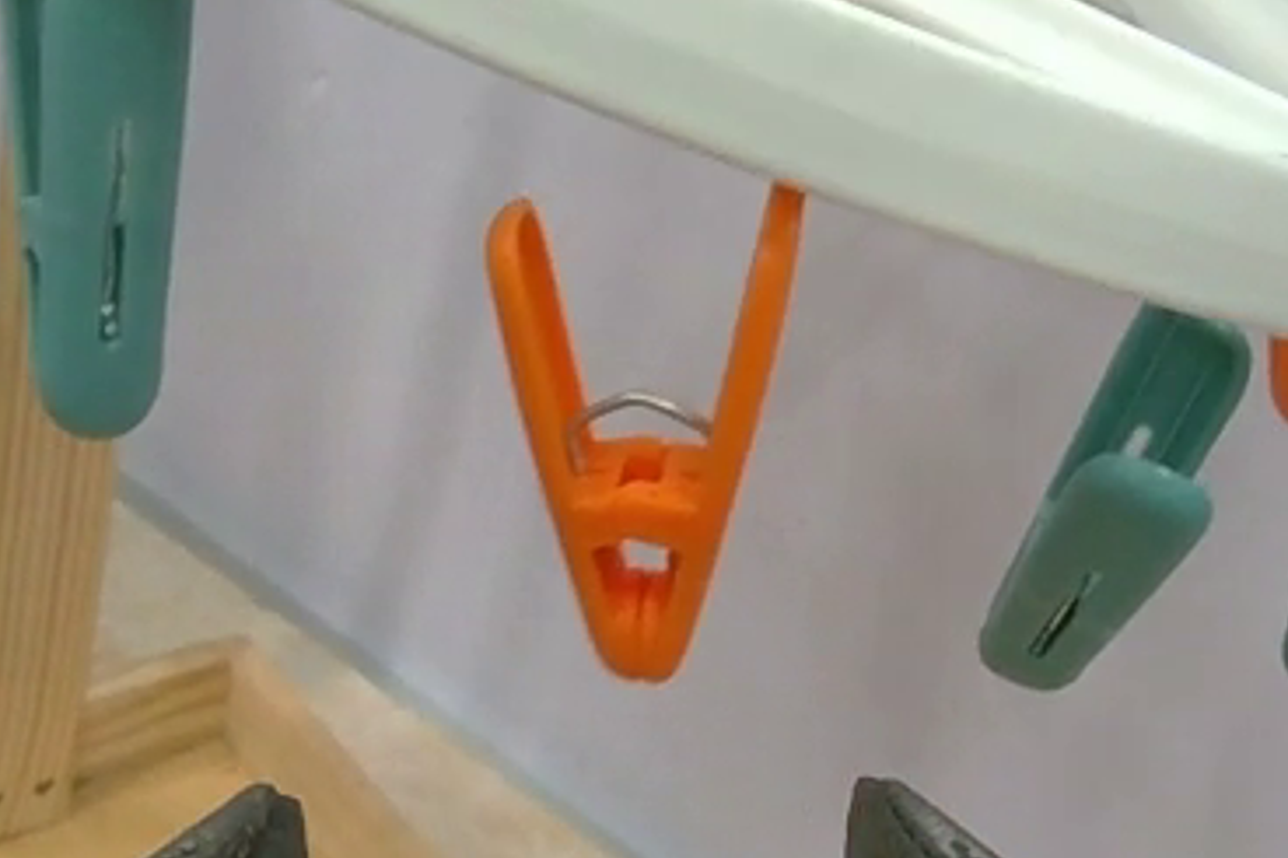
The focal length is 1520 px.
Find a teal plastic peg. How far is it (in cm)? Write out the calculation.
Location: (1125, 513)
Edges: (1057, 471), (1194, 539)
Size in pixels = sqrt((1194 - 1057)**2 + (539 - 471)**2) = 153 px
Actual size ~ 1.7 cm
Distance from the camera = focal length * actual size / size in pixels = 1520 * 1.7 / 153 = 16.9 cm
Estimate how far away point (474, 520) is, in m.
0.73
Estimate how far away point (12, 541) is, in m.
0.53
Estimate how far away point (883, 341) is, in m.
0.58
